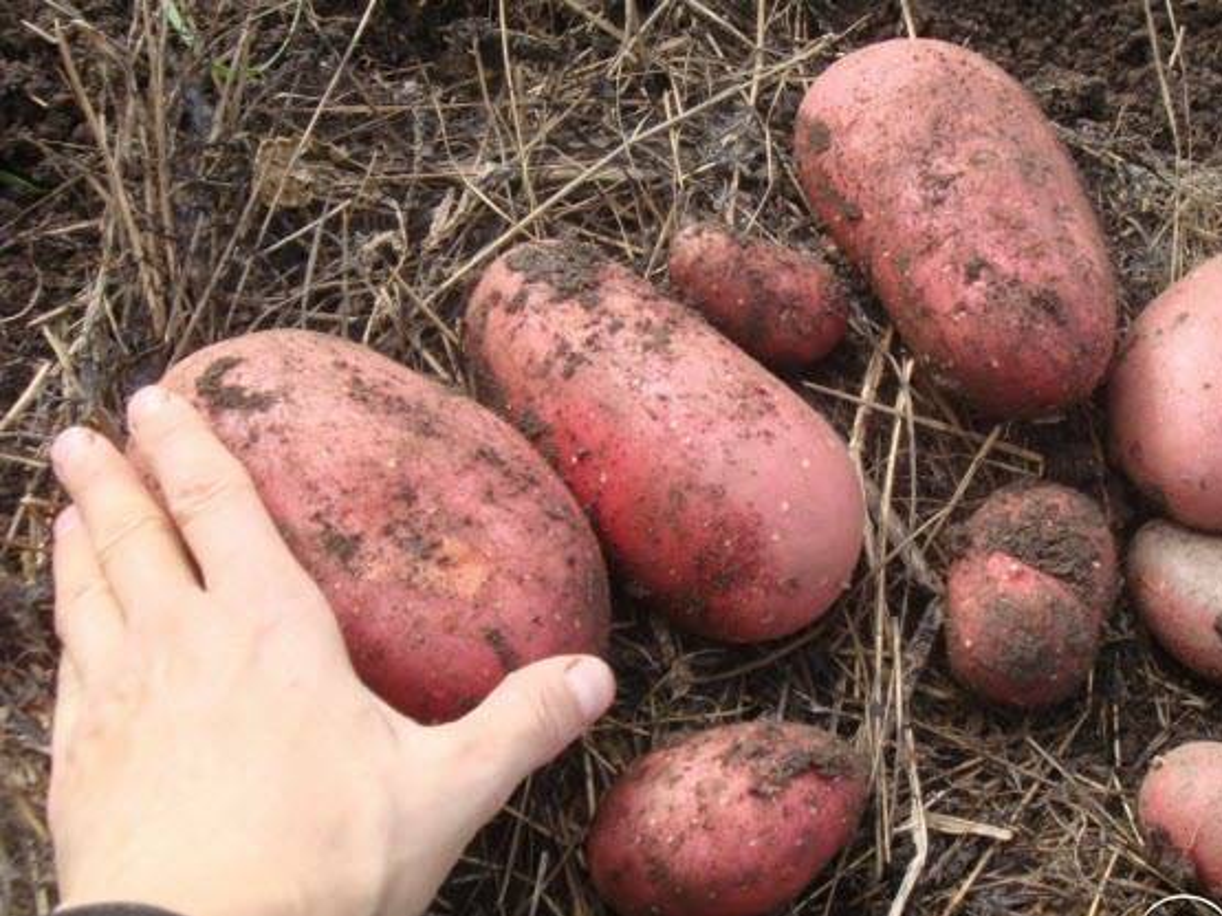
wondering how long the red potato at pixel (406, 516) is
No need to be exact.
Answer:
13 cm
How far does the camera sit from the red potato at pixel (406, 516)? No need to be exact.
Answer:
56 cm
